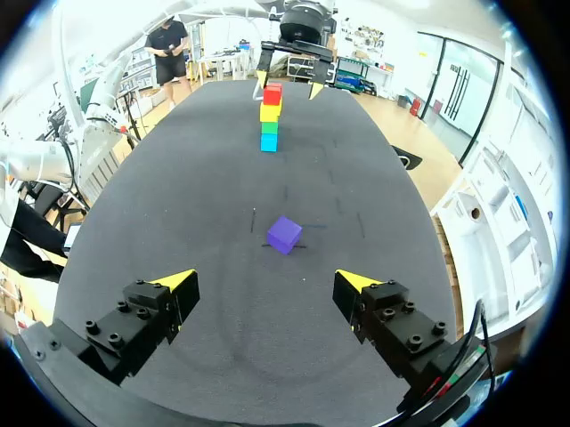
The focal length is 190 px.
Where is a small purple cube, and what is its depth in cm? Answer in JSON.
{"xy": [283, 233], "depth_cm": 21.3}
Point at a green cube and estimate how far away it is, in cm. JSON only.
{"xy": [270, 128], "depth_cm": 32.9}
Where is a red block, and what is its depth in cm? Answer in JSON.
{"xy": [273, 89], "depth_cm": 28.8}
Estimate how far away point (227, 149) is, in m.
0.361
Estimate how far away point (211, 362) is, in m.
0.142
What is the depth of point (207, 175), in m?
0.313
